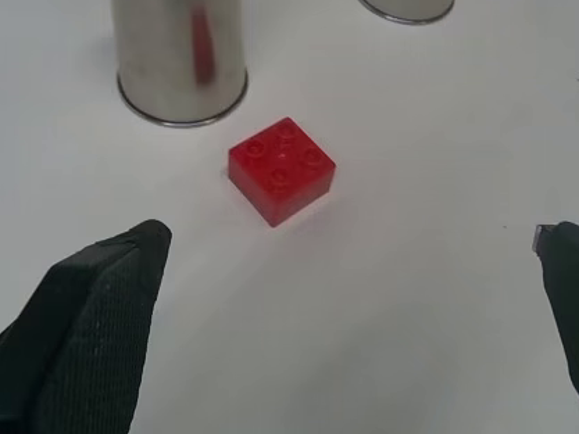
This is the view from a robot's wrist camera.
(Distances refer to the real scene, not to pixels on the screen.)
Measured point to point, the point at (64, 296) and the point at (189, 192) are 16.3 centimeters apart.
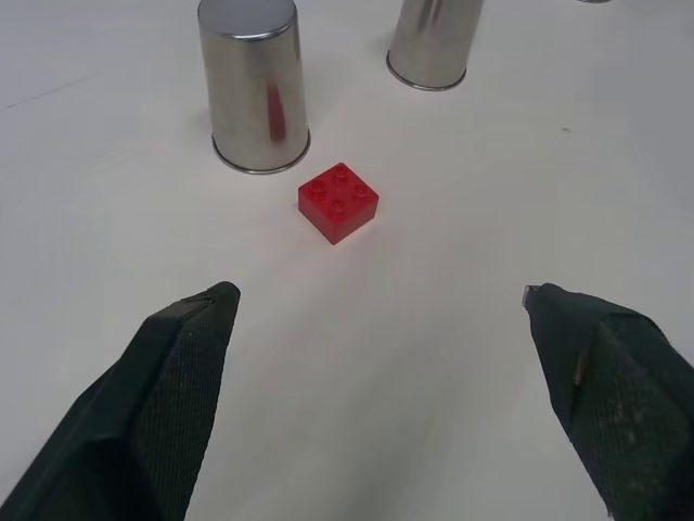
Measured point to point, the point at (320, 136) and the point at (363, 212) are 7.2 centimeters apart.
